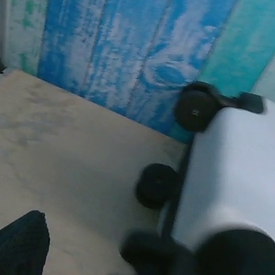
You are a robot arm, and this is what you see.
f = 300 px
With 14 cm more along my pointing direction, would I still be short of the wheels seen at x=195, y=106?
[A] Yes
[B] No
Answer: [A]
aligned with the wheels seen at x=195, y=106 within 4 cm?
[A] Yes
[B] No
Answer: [B]
